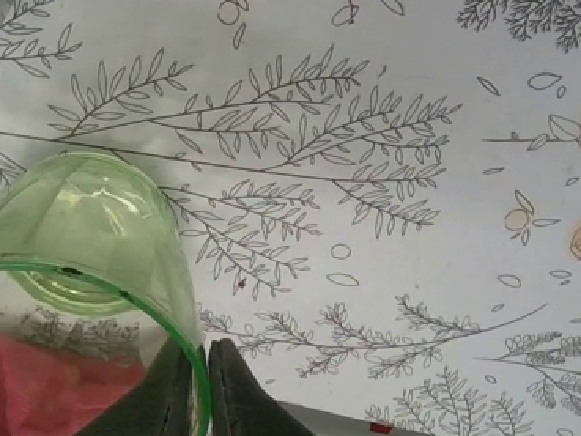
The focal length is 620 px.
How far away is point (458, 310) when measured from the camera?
0.221 m

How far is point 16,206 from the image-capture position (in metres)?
0.144

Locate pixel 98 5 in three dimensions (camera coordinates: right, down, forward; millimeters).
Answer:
(-50, -55, 160)

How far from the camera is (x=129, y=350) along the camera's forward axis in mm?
209

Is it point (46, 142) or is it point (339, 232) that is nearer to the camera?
point (46, 142)

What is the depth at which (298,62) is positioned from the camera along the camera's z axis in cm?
17.4

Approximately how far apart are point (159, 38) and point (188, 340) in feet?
0.280

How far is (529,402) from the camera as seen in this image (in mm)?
246

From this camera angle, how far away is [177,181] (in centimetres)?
18.6

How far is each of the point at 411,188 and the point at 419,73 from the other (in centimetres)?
3.5

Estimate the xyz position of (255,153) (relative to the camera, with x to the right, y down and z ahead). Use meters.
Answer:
(-0.010, -0.019, 0.185)

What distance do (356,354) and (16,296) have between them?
0.121 m

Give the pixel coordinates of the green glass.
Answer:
[25, 353]

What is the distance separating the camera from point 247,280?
20.6cm

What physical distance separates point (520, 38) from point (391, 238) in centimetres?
6.7

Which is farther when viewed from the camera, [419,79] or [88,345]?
[88,345]

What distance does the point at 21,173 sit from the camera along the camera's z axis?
0.587 feet

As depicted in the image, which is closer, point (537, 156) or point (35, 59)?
point (35, 59)
